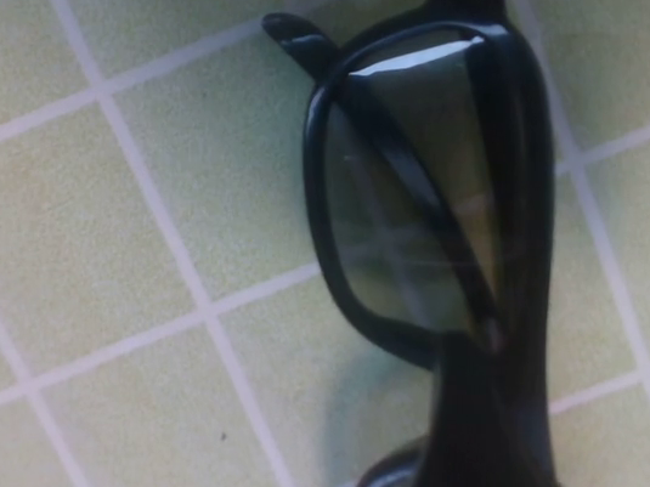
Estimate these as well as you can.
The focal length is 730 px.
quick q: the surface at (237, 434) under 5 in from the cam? no
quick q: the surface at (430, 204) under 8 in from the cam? yes
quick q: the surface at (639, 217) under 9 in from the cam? yes
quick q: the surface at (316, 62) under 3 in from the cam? no
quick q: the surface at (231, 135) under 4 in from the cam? no
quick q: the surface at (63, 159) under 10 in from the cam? yes
